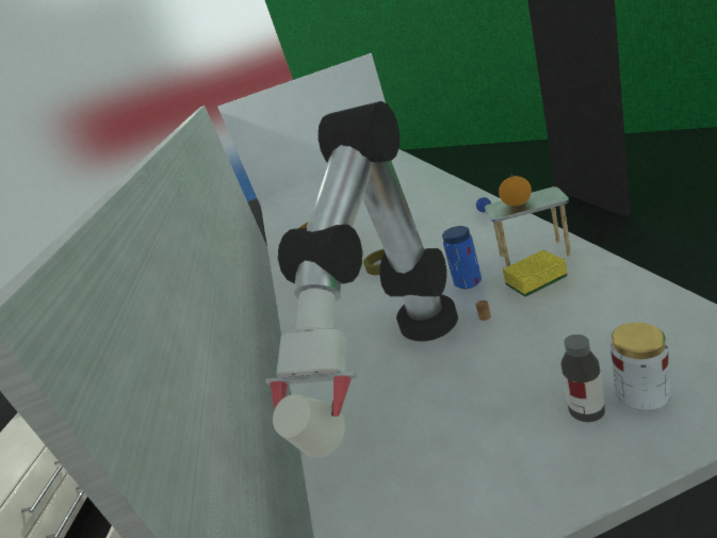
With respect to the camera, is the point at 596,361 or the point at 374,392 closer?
the point at 596,361

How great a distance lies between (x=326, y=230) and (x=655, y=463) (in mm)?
514

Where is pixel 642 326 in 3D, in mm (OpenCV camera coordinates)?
(376, 76, 616)

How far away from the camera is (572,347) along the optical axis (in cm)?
60.1

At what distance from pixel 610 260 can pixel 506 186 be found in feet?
0.839

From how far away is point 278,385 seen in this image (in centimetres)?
64.8

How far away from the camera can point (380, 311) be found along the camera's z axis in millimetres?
1046

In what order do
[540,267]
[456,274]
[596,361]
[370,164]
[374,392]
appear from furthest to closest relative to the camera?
[456,274] > [540,267] > [374,392] > [370,164] > [596,361]

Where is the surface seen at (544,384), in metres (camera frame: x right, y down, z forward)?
(0.286, 0.176, 0.723)

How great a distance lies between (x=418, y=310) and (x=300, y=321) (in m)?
0.303

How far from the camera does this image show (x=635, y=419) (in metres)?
0.623

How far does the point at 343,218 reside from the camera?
715 millimetres

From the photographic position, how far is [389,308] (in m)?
1.047

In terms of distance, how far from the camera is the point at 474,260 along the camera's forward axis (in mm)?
987

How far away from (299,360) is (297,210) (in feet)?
4.300

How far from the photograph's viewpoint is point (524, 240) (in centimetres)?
111.9

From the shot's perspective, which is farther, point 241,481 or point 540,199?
point 540,199
